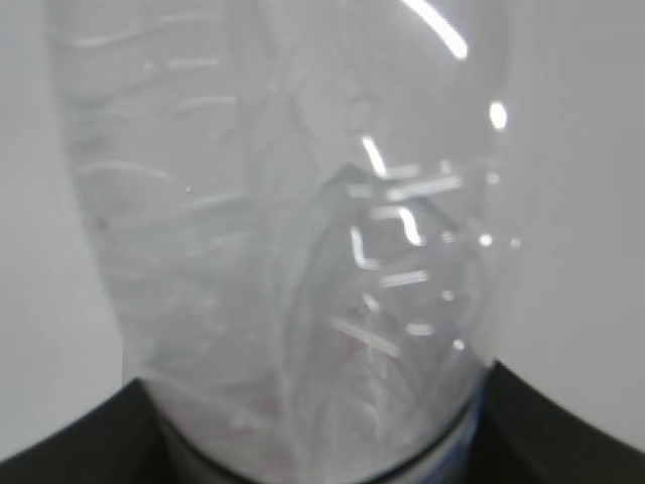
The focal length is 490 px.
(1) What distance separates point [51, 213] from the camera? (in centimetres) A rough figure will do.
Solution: It's about 41 centimetres away.
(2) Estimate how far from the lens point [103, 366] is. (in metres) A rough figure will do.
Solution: It's 0.46 metres away.
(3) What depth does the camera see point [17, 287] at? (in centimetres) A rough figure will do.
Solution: Point [17, 287] sits about 37 centimetres away.
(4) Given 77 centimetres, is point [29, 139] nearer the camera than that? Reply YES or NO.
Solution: YES
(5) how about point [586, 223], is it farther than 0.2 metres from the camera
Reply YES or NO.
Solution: YES
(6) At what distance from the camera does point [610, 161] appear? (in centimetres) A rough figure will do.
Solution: Maybe 33 centimetres.
